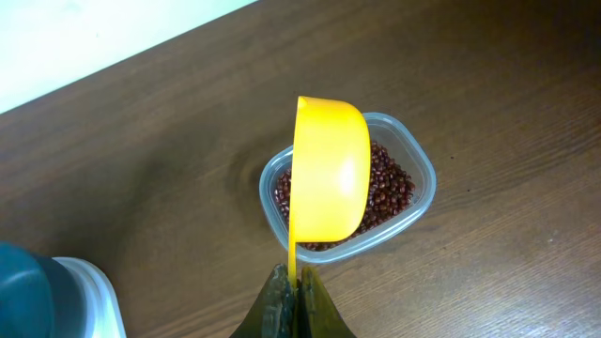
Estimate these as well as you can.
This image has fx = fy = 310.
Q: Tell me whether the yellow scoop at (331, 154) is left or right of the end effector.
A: Right.
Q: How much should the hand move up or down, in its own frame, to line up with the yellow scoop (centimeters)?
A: Up by 3.5 cm.
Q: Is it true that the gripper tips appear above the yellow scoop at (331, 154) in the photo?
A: No.
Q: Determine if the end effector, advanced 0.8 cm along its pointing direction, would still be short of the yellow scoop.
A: Yes.
